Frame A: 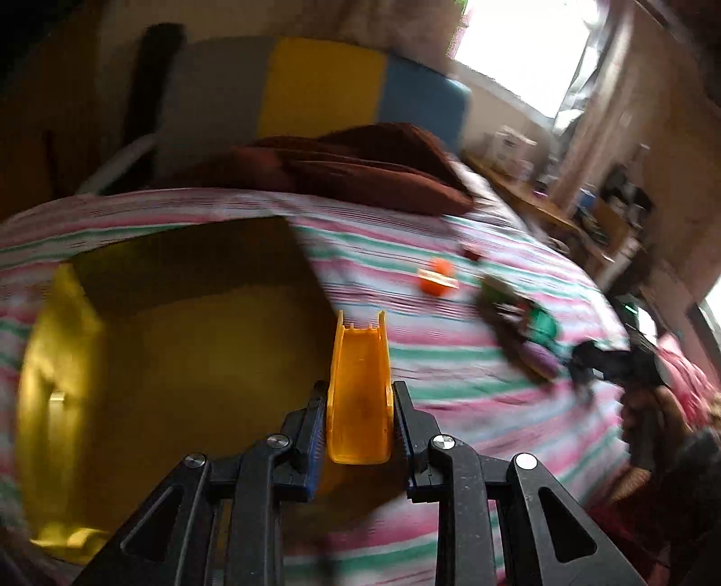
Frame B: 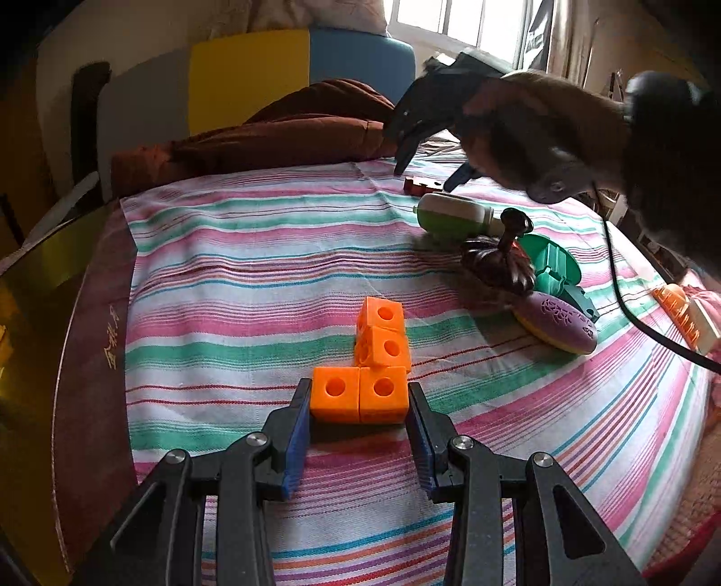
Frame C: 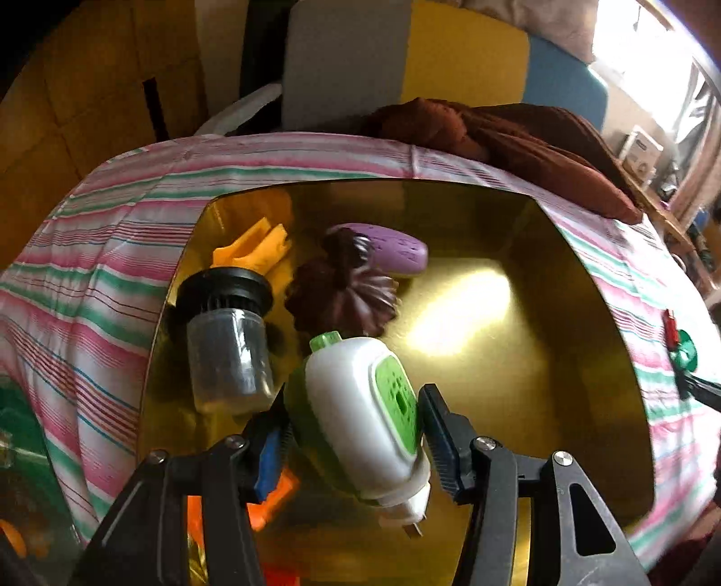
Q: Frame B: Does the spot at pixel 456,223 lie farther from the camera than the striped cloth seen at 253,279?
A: Yes.
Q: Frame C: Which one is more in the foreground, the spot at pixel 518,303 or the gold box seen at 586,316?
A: The gold box seen at 586,316.
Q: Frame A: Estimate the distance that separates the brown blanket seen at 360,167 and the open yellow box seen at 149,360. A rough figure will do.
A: 423 mm.
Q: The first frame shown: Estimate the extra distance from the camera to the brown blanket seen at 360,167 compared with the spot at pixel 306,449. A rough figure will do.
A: 357 mm.
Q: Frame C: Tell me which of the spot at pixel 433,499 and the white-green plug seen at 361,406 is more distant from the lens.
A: The spot at pixel 433,499.
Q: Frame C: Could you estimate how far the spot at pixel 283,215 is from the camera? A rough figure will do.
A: 202 mm.
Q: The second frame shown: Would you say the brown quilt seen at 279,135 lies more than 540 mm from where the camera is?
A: No.
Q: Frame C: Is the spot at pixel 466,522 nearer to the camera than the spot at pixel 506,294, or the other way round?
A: The spot at pixel 466,522.
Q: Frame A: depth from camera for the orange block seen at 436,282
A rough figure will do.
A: 340 mm.
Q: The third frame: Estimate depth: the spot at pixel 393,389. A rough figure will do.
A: 96 mm.
